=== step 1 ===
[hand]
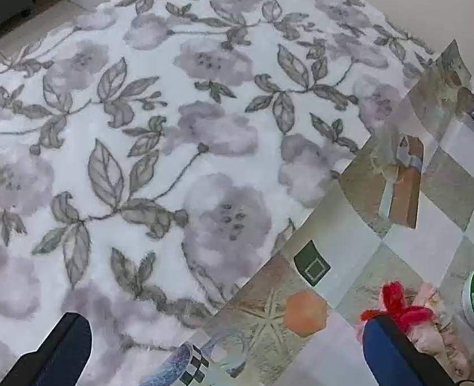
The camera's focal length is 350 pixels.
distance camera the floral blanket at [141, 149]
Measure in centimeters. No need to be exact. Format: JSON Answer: {"result_cm": 25}
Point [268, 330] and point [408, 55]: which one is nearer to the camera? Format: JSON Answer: {"result": "point [268, 330]"}
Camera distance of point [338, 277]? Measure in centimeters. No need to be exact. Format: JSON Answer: {"result_cm": 22}
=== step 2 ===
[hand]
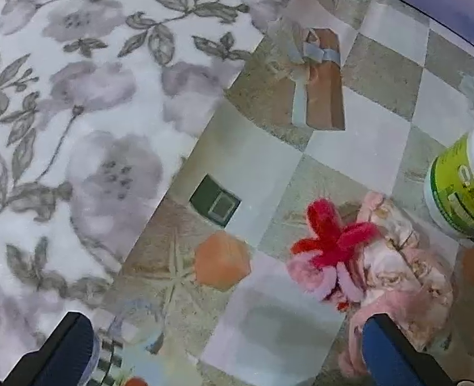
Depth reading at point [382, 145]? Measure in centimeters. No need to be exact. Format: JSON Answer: {"result_cm": 22}
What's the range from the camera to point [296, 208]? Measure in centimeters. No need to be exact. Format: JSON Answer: {"result_cm": 20}
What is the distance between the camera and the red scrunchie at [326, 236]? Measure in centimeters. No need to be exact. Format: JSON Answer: {"result_cm": 17}
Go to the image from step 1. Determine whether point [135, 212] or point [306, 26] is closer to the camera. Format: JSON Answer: {"result": "point [135, 212]"}
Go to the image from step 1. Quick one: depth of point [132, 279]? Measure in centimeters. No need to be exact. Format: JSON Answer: {"result_cm": 21}
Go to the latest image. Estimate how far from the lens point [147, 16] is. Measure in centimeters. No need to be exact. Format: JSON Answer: {"result_cm": 25}
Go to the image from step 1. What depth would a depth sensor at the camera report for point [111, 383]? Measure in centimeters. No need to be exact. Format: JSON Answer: {"result_cm": 18}
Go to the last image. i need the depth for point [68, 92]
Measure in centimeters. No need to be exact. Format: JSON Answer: {"result_cm": 22}
